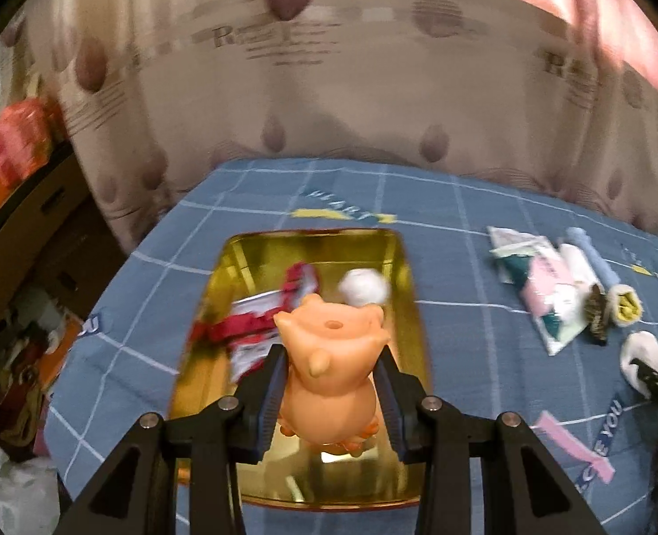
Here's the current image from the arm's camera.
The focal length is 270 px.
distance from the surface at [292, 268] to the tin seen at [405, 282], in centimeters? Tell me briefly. Somewhere around 9.8 centimeters.
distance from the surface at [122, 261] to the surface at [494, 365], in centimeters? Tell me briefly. Somewhere around 97.6 centimeters.
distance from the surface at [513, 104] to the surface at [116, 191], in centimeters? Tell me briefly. Somewhere around 80.9 centimeters.
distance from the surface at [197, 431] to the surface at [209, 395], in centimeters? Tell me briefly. Somewhere around 16.3 centimeters.
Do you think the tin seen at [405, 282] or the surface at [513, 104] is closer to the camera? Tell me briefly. the tin seen at [405, 282]
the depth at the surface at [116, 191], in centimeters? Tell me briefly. Somewhere near 46.8 centimeters.
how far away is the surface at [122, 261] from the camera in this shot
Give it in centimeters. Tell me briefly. It's 70.8 centimeters away.
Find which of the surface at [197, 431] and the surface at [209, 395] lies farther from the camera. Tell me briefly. The surface at [209, 395], by depth.
